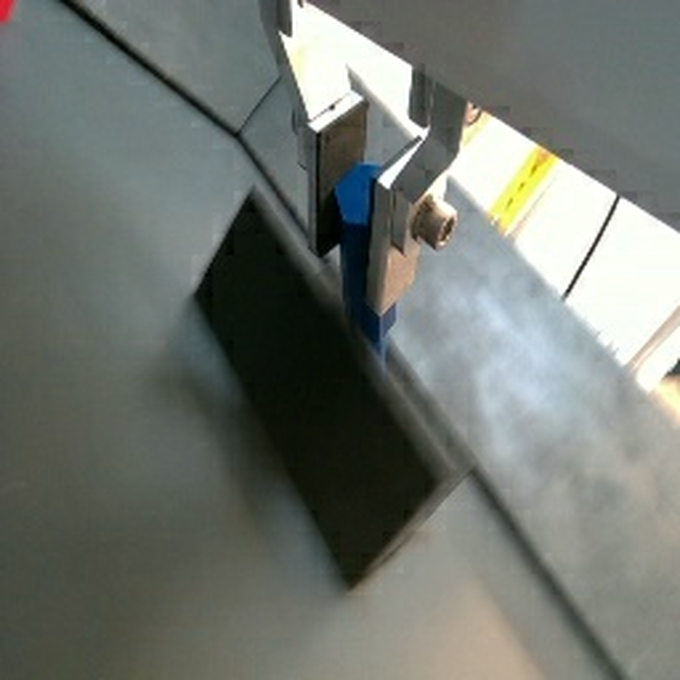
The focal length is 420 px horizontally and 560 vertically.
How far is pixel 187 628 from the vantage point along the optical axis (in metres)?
0.094

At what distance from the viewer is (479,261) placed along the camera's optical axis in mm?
445

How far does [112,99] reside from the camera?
0.279 metres

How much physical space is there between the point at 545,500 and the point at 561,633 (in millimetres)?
86

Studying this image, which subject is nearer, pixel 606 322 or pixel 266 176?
pixel 266 176

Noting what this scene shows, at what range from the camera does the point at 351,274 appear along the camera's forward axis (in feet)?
0.483

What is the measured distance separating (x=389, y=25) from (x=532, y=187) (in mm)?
551

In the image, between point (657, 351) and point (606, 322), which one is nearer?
point (657, 351)

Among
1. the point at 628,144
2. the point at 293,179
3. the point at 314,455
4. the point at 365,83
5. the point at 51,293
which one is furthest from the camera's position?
the point at 365,83

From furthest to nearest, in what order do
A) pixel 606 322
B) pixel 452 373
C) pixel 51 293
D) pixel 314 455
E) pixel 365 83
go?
pixel 365 83
pixel 606 322
pixel 452 373
pixel 314 455
pixel 51 293

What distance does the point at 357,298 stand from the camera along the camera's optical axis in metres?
0.152

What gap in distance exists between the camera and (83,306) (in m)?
0.134

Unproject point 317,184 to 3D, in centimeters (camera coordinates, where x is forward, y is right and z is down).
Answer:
(13.4, -0.5, -3.8)

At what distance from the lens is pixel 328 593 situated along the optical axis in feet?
0.443

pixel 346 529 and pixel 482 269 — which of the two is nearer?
pixel 346 529

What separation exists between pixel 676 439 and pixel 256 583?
1.381 ft

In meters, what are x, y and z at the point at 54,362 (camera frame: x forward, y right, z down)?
(0.113, -0.076, 0.004)

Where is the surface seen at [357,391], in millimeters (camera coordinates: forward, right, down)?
(149, 9, 13)

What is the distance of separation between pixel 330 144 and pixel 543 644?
240 millimetres

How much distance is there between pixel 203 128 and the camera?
0.418 meters

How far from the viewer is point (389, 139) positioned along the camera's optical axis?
0.522m

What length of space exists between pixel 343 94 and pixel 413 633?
0.479ft

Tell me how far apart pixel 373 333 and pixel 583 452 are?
0.293m
